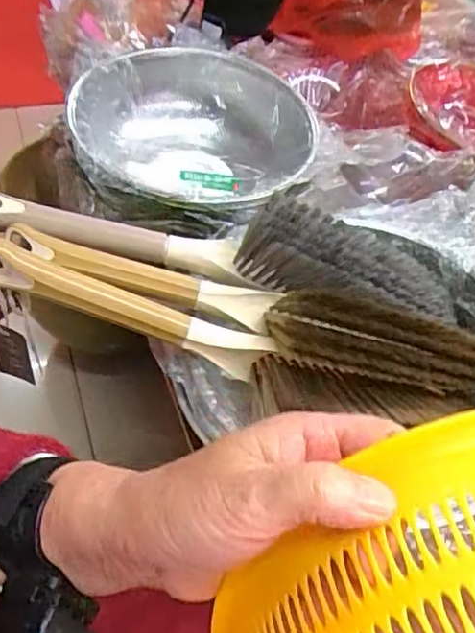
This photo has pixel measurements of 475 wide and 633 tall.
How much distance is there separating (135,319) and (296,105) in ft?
1.212

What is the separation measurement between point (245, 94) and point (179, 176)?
0.127 metres

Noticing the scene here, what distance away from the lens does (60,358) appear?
1.195m

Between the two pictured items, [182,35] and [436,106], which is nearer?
[182,35]

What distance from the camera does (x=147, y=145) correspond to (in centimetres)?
68.4

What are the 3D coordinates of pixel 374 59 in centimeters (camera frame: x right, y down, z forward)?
(23.1, -43.3, 100.1)

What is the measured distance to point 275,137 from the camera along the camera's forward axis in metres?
0.690

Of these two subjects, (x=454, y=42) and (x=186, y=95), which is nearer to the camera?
(x=186, y=95)

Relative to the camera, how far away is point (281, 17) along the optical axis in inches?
35.62

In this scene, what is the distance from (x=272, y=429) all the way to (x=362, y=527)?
0.052 metres

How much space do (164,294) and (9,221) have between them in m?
0.133

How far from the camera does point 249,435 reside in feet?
0.801

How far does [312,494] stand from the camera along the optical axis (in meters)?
0.210

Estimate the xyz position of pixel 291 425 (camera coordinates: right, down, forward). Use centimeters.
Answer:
(2.2, 4.4, 24.7)

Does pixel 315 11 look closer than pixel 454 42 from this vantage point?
Yes

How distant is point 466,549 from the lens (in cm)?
19.5

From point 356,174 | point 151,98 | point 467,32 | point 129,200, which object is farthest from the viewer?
point 467,32

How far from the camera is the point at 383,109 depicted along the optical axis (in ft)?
3.029

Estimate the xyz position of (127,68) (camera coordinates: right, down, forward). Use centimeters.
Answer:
(-12.1, -27.3, 66.2)

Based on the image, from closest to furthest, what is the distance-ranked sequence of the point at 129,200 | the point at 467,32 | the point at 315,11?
the point at 129,200
the point at 315,11
the point at 467,32

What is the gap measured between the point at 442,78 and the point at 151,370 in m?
0.706

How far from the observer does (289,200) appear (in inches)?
19.08

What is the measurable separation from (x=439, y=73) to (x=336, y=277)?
59.9 cm
